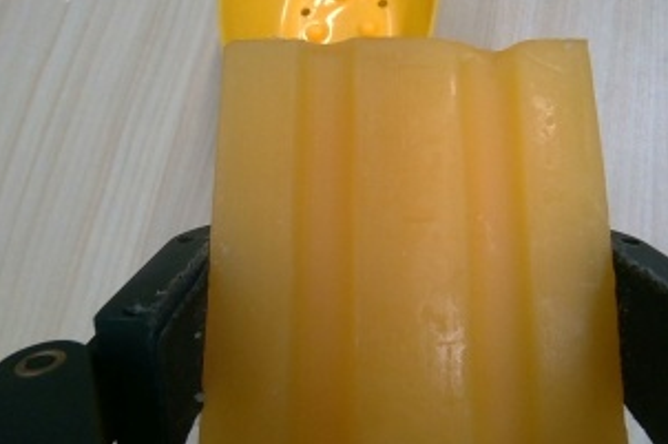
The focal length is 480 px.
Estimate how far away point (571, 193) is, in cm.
7.9
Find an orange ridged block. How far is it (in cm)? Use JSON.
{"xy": [412, 334], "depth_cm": 7.5}
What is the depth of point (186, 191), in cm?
21.5
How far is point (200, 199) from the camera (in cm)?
21.4
